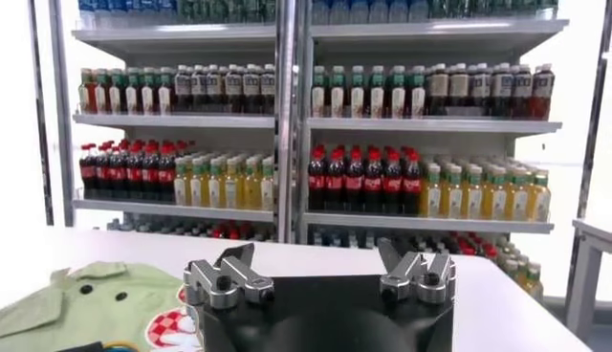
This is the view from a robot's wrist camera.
Q: Okay, how far behind pixel (64, 231) does pixel (572, 207) sit?
A: About 71.5 centimetres.
Q: Okay, how far behind pixel (14, 296) does pixel (137, 266) sit?
A: About 9.6 centimetres.
Q: Pixel (386, 193) and pixel (64, 231): distance?
A: About 97.1 centimetres.
Q: I want to know how far pixel (443, 120) is from the camera.
A: About 111.6 centimetres.
Q: please estimate depth for pixel (295, 87)
A: About 108.1 centimetres.
